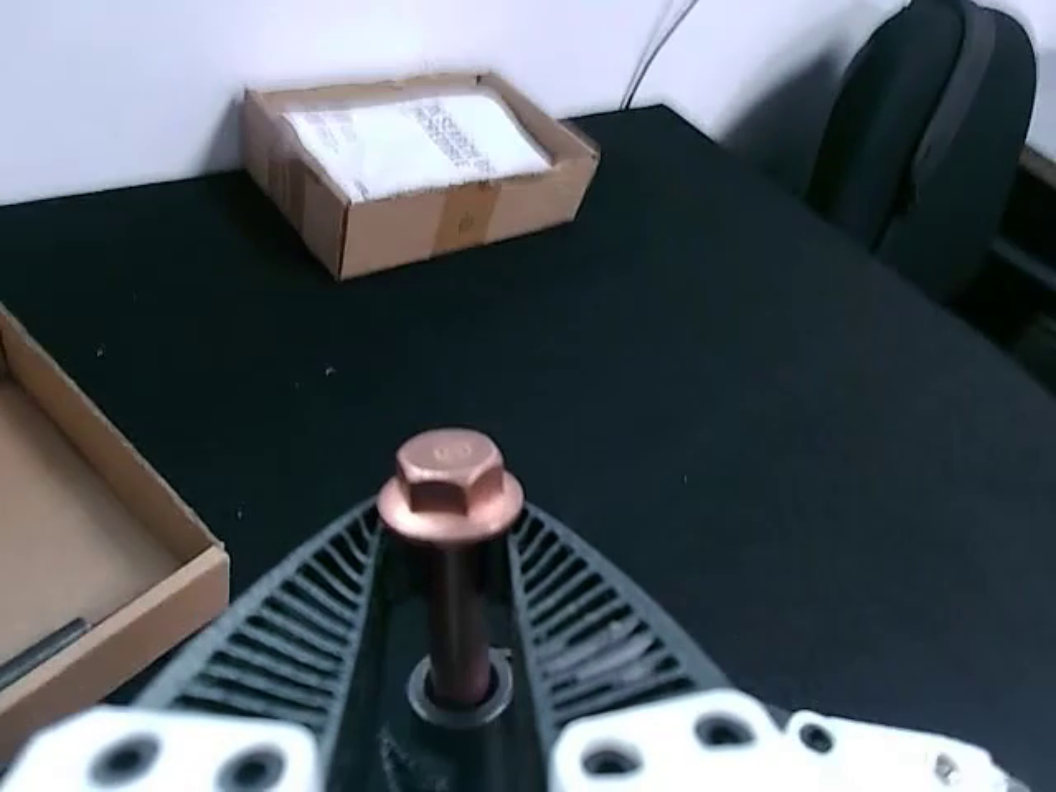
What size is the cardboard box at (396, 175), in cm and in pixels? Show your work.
Real span ≈ 20.0 cm
Edge pixels: (262, 187), (598, 157)
Span in pixels = √((598 - 262)² + (187 - 157)²) = 337 px
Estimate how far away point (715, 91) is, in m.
0.72
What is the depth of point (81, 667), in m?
0.21
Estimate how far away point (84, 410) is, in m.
0.25
